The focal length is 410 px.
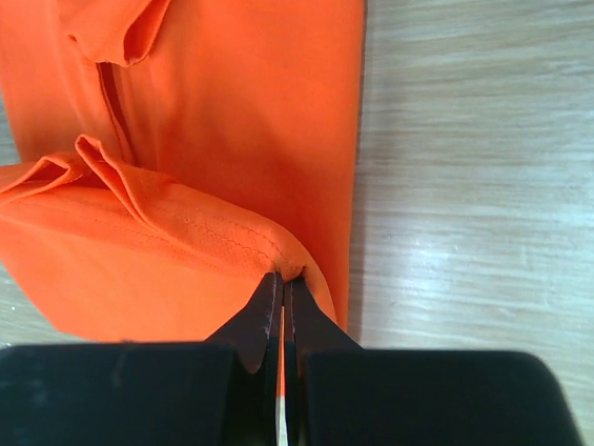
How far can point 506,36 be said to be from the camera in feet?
0.524

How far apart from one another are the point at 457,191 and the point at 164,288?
0.528ft

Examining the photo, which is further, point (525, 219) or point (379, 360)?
point (525, 219)

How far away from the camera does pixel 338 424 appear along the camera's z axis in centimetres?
3.1

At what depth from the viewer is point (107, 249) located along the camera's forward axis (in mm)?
211

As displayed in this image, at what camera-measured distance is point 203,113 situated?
0.211 m

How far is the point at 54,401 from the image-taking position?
31 millimetres

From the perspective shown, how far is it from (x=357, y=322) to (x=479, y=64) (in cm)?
13.9

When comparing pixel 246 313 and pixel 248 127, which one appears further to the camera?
pixel 248 127

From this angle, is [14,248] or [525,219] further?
[14,248]

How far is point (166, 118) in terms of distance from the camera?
0.717ft

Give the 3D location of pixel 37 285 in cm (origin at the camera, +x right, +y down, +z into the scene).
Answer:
(-17.4, 4.2, 27.0)

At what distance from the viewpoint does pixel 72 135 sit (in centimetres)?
24.3

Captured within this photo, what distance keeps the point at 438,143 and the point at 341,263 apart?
7.4cm

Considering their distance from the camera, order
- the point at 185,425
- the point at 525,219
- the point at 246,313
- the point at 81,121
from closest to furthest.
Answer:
the point at 185,425, the point at 246,313, the point at 525,219, the point at 81,121

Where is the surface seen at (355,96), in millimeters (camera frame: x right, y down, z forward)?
(26, -56, 183)

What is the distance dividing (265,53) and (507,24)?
10.0 cm

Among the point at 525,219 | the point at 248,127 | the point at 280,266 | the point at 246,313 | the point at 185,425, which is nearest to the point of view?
the point at 185,425

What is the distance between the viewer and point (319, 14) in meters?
0.176

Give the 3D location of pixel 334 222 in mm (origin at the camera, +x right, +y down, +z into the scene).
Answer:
(19, 0, 204)

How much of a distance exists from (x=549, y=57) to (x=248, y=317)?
14.9 cm

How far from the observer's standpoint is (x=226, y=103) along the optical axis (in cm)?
20.4

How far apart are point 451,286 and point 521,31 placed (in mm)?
113
